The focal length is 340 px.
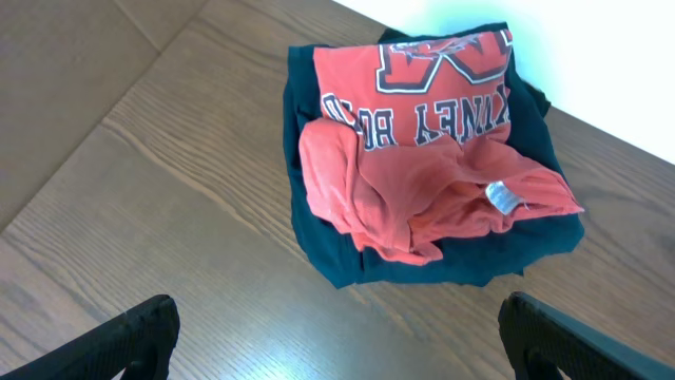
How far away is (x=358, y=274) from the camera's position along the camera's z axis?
11.89 inches

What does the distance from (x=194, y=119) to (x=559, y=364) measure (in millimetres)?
506

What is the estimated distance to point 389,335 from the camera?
0.394 meters

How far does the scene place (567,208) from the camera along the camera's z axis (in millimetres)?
330

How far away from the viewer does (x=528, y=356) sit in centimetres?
8.3

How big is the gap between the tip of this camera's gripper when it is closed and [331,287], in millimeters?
327

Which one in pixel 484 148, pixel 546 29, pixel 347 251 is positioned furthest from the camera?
pixel 546 29

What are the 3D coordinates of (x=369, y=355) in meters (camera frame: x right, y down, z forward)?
(0.034, 0.187, 0.389)

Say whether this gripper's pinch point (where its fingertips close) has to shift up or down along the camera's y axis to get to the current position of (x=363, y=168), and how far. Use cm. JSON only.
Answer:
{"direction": "up", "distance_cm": 5.3}

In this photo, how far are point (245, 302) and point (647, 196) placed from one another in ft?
1.679

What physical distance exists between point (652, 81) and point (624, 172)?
122 millimetres

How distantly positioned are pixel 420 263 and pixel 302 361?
0.195 meters

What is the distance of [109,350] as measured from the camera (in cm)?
6.8

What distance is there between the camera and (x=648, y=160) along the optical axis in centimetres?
43.3

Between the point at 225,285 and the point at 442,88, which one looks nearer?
the point at 442,88

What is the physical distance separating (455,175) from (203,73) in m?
0.404

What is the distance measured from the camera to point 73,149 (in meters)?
0.481

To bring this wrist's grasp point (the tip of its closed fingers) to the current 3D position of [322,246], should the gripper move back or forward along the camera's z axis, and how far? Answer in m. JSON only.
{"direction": "forward", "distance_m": 0.223}

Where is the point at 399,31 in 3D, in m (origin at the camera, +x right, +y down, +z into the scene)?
(0.088, -0.237, 0.507)

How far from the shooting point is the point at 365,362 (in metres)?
0.387

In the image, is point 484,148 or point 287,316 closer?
point 484,148

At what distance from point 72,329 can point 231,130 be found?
316 mm

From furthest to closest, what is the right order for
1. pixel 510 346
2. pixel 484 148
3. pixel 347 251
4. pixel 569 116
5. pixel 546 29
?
1. pixel 569 116
2. pixel 546 29
3. pixel 484 148
4. pixel 347 251
5. pixel 510 346

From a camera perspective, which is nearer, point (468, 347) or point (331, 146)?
point (331, 146)

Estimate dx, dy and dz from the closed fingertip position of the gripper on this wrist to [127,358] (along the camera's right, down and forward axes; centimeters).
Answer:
(-4.5, 0.2, -2.2)

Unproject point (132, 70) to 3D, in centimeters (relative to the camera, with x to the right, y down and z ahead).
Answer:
(-30.4, -17.6, 49.6)

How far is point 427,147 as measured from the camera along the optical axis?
0.315 m
